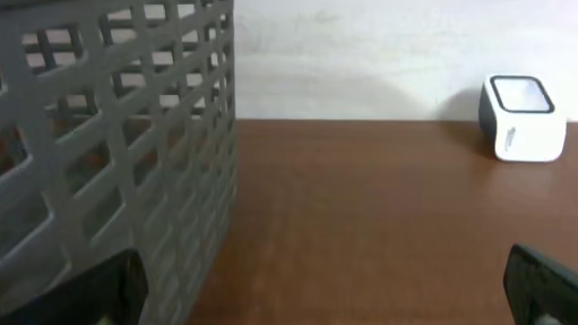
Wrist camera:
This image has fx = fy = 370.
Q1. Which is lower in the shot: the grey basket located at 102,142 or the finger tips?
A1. the finger tips

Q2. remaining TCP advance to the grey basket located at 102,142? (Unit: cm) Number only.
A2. 5.9

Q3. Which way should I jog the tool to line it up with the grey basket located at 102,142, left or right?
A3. left

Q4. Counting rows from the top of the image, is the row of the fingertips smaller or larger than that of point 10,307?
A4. smaller

